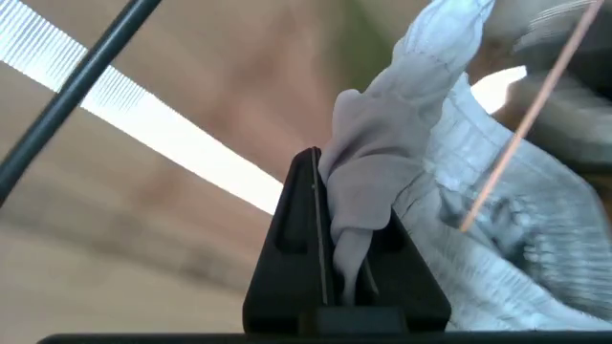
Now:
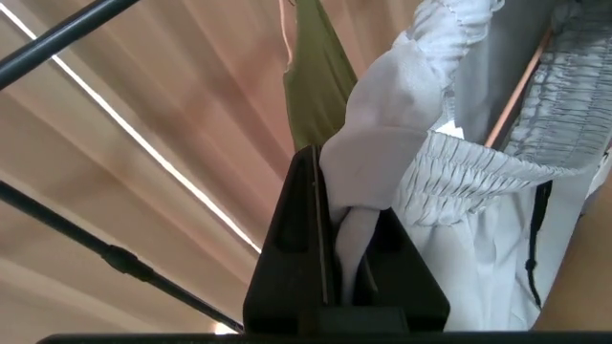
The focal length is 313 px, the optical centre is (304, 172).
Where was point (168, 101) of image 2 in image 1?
[204, 104]
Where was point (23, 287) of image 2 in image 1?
[121, 301]
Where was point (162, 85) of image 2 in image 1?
[194, 90]
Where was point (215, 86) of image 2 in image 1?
[245, 77]
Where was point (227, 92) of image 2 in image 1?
[257, 80]
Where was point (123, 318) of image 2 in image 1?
[210, 314]
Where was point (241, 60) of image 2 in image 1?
[264, 44]
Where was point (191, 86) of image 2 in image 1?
[222, 83]
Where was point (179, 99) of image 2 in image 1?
[213, 100]
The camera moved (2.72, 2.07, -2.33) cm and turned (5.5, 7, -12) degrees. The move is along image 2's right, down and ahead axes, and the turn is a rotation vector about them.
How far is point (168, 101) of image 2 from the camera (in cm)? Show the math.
In image 1: (204, 104)
Lens distortion: small
With the camera's turn undone = (204, 104) rotated by (-5.5, -7, 12) degrees = (177, 109)
Disparity in x = 177 − 168 = 9 px, too small to triangulate
Estimated depth ≈ 62.8 cm
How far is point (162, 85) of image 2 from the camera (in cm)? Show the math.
In image 1: (194, 90)
Lens distortion: small
With the camera's turn undone = (194, 90) rotated by (-5.5, -7, 12) degrees = (170, 93)
Disparity in x = 170 − 162 = 8 px, too small to triangulate
Estimated depth ≈ 60.7 cm
